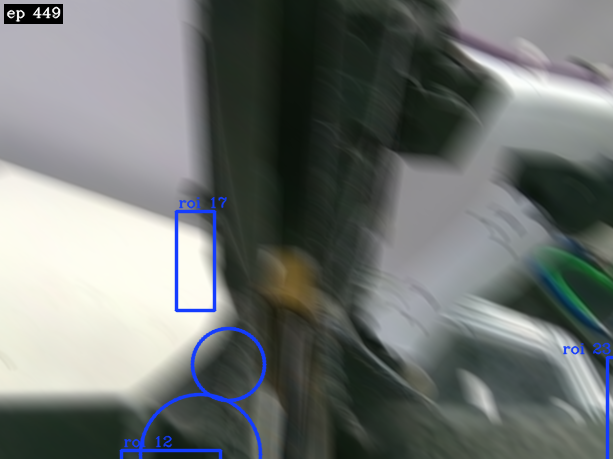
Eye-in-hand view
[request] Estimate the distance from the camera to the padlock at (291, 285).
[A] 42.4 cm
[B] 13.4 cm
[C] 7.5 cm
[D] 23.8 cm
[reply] [B]
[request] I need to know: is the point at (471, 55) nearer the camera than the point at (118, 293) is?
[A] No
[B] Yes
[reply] [B]
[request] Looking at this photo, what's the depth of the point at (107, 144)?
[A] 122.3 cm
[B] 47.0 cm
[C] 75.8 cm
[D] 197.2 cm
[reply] [C]
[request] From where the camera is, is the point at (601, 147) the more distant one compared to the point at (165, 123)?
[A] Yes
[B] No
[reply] [B]
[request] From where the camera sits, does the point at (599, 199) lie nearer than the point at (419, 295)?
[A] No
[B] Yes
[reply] [B]
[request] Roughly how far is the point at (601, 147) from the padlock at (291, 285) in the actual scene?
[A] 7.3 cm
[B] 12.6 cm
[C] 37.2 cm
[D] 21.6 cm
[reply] [C]
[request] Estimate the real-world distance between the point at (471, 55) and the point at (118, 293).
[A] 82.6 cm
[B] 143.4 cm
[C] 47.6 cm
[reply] [C]
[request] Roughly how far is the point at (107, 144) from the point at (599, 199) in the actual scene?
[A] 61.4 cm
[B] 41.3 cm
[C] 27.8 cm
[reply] [A]
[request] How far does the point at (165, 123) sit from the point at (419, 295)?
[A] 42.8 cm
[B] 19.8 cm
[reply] [A]
